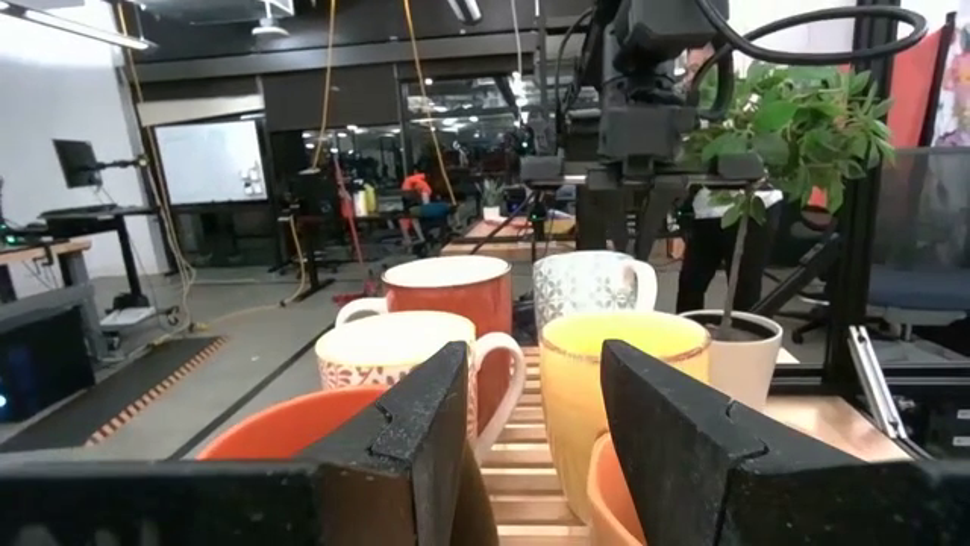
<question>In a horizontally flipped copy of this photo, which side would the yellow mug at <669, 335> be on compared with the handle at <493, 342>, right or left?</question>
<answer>Left.</answer>
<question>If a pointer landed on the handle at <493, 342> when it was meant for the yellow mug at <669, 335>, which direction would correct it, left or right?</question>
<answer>Right.</answer>
